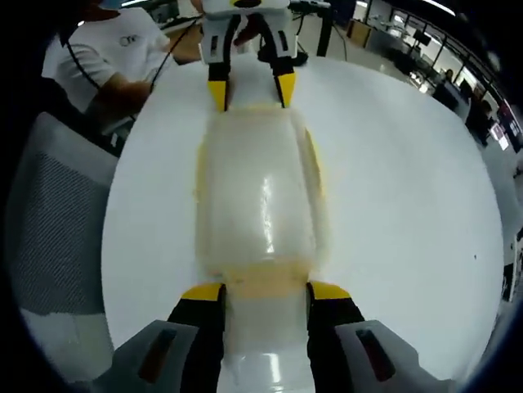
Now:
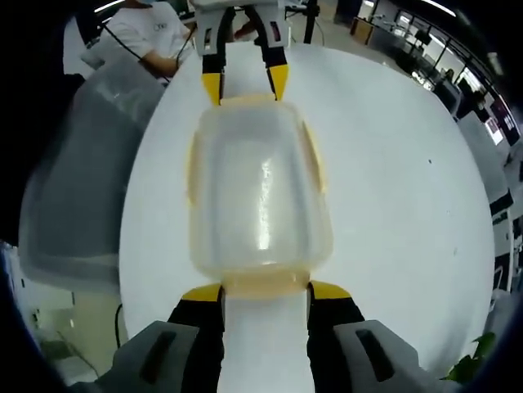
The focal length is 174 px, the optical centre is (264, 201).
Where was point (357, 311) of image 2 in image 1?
on the gripper
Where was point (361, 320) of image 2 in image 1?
on the gripper
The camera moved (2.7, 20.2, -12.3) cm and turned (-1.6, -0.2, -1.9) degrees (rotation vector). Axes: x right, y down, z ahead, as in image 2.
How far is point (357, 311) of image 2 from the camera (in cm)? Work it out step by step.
In image 1: it moves with the camera, so can't triangulate
Depth ≈ 6.1 cm
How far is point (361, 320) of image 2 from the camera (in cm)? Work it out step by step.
In image 1: it moves with the camera, so can't triangulate
Depth ≈ 5.3 cm
